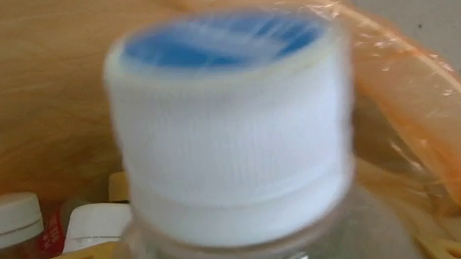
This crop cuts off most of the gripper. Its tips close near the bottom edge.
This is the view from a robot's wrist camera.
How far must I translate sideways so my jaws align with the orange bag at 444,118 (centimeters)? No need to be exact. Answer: 6 cm to the right
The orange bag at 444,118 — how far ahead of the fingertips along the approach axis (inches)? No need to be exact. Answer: 2 in
